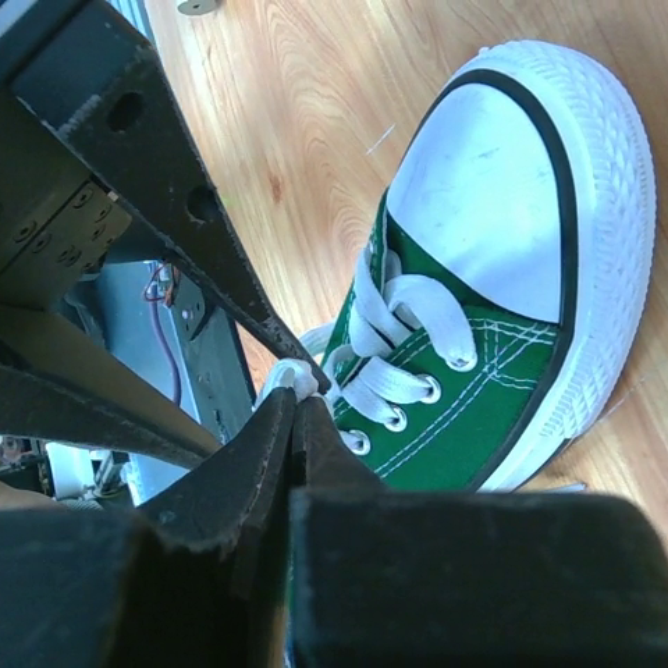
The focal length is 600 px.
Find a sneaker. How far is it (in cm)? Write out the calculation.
Location: (476, 341)
Endpoints: (378, 211), (629, 347)
Size in pixels = sqrt((629 - 378)^2 + (347 - 211)^2) = 285 px
Physical size: about 8.2 cm
Distance from the camera = focal length * physical size / size in pixels = 600 * 8.2 / 285 = 17.3 cm
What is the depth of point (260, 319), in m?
0.16
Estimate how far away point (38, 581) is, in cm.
3.1
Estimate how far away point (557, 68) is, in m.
0.14
